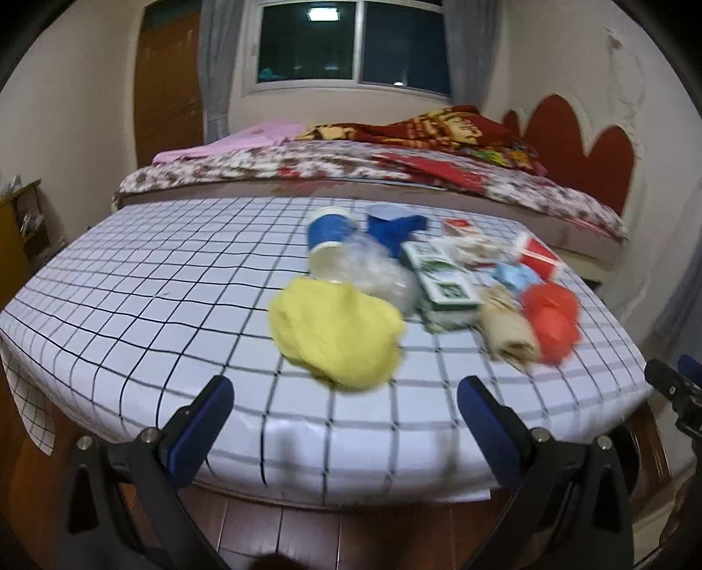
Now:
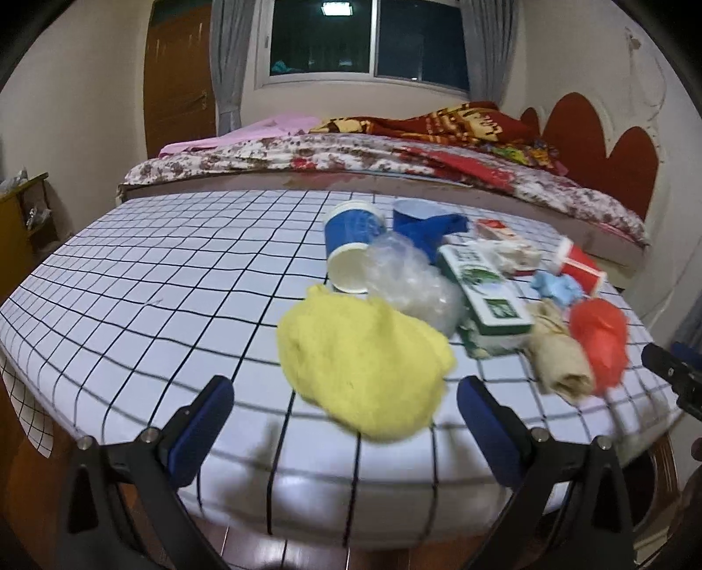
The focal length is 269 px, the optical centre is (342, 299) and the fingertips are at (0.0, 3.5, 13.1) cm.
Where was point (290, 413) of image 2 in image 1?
[279, 373]
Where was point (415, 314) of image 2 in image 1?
[378, 296]
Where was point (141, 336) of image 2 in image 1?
[152, 322]
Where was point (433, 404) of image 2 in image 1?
[390, 363]
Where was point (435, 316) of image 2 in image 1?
[396, 298]
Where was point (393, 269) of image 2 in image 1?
[360, 261]
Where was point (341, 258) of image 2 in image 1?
[319, 254]
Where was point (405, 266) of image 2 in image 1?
[369, 258]
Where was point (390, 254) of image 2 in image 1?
[357, 249]
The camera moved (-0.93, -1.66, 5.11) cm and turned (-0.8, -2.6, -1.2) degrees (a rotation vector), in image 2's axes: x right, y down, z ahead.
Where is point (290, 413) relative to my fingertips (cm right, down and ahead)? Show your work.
In image 1: (279, 373)
Lens distortion: too large to triangulate
Depth by eye: about 15.5 cm
Right of the camera: about -3.3 cm
Down from the camera: about 7.1 cm
Offset = (right, down, depth) - fingertips = (-3.3, 7.1, 15.5) - (0.0, 3.5, 13.1) = (-3.3, 3.6, 2.4) cm
Between the fingers? no
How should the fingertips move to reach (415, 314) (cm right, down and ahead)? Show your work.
In image 1: (378, 296)
Lens distortion: too large to triangulate
Depth by eye: about 19.1 cm
Right of the camera = (x - centre x) * depth / focal length = (415 - 342) * 19.1 / 269 = 5.2 cm
Down from the camera = (y - centre y) * depth / focal length = (314 - 299) * 19.1 / 269 = 1.1 cm
Offset = (right, down, depth) - fingertips = (5.2, 1.1, 19.1) - (0.0, 3.5, 13.1) = (5.2, -2.4, 6.0) cm
Between the fingers? no
